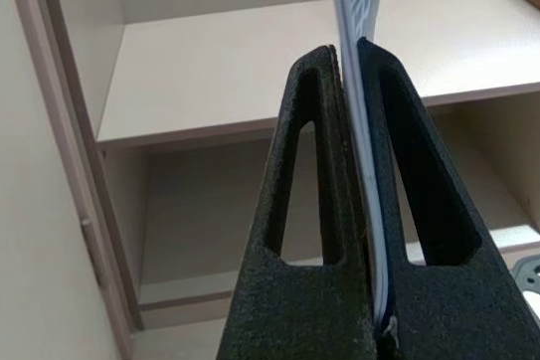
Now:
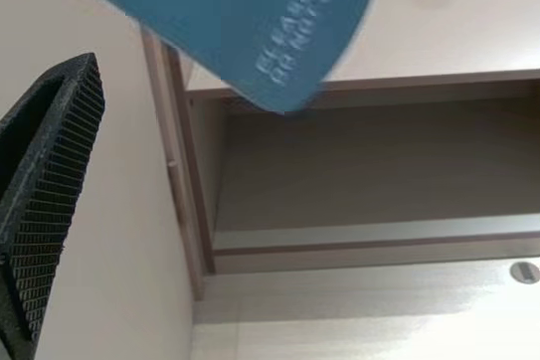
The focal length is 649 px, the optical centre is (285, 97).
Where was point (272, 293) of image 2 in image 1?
[206, 345]
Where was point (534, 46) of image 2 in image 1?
[454, 67]
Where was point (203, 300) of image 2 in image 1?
out of view
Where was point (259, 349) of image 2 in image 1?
out of view
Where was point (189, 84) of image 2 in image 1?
[100, 134]
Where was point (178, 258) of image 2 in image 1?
[100, 322]
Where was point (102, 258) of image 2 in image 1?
[6, 350]
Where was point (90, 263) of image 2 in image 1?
out of view
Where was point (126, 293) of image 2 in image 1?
out of view
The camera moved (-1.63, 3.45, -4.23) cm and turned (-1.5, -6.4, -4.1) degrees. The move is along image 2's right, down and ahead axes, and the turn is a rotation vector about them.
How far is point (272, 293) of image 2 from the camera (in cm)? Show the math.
In image 1: (206, 345)
Lens distortion: small
Without the rotation = (206, 345) rotated by (1.5, 6.4, 4.1) degrees = (263, 320)
Disparity in y = 320 − 293 = 27 px
Pixels from centre = 320 − 97 = 223 px
Depth = (focal length × move down − pixels from centre × move ahead) ÷ disparity = (649 × 3.45 − 223 × (-4.23)) ÷ 27 = (2239.05 − (-943.29)) ÷ 27 = 3182.34 ÷ 27 = 117.9 cm
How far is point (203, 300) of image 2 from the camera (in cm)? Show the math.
In image 1: out of view, so can't triangulate
Depth ≈ 114.1 cm
